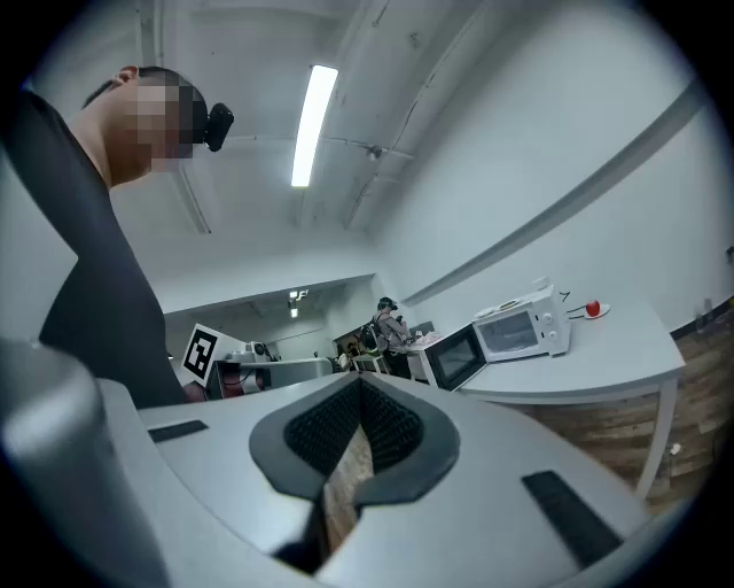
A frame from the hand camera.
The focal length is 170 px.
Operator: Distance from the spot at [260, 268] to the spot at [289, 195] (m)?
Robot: roughly 1.21 m
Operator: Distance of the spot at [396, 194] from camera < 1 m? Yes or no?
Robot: no
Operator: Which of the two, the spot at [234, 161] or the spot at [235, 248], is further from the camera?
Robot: the spot at [235, 248]
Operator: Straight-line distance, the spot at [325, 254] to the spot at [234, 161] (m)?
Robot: roughly 1.94 m
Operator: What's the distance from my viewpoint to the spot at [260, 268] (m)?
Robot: roughly 2.41 m
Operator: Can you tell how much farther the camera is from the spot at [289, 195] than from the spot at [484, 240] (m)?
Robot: roughly 0.81 m
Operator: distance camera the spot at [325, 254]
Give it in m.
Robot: roughly 2.95 m
